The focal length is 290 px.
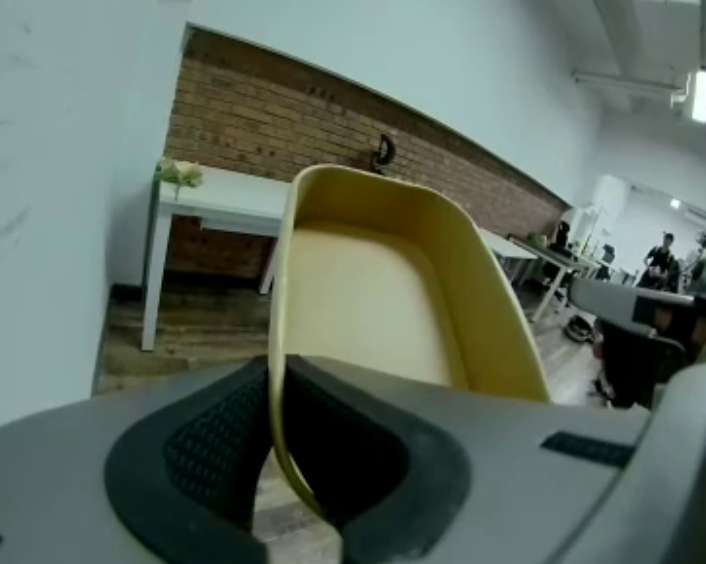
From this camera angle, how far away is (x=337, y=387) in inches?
3.43

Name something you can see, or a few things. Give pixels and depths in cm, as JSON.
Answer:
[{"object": "container", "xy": [380, 302], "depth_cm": 17.5}]

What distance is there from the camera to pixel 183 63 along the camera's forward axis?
37.68 inches

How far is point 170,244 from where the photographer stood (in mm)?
1402

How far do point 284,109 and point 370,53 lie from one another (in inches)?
22.57

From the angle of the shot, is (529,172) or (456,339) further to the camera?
(529,172)

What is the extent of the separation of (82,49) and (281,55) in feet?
4.135

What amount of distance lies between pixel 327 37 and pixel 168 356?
1.713 metres

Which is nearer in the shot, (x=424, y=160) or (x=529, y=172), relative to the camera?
(x=424, y=160)

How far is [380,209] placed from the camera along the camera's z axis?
19.2 centimetres

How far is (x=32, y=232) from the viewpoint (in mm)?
229

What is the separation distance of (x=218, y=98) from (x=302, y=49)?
487mm

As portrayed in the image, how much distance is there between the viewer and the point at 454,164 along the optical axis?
91.57 inches

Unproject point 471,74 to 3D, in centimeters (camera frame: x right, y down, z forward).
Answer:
(93.9, -140.5, 180.1)

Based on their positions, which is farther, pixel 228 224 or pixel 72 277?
pixel 228 224

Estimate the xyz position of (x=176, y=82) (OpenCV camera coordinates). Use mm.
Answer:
(-792, -923, 987)

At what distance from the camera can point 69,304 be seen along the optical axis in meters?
0.455

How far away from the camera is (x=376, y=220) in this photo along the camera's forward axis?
0.196 metres
